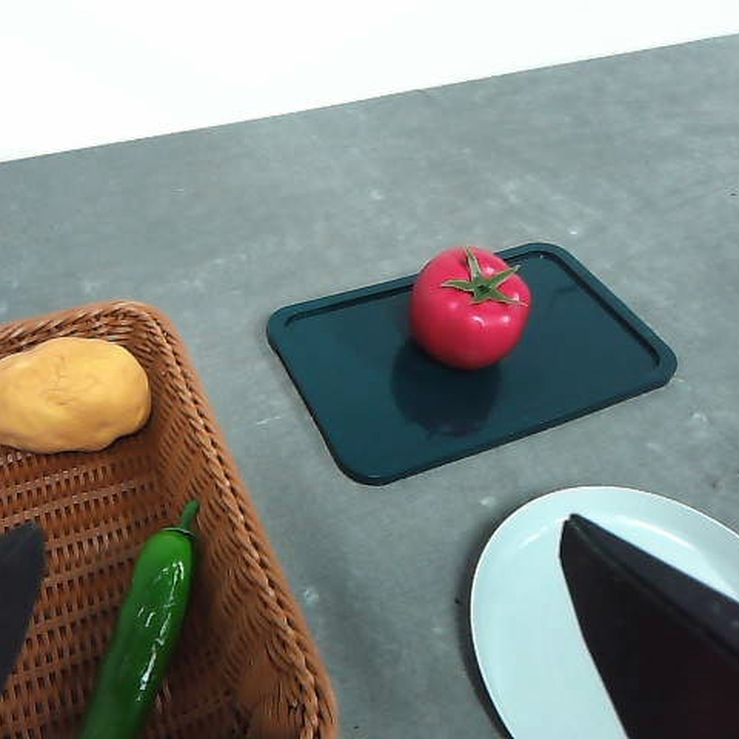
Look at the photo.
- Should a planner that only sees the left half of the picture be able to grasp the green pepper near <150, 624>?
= yes
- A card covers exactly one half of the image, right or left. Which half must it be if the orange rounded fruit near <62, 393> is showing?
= right
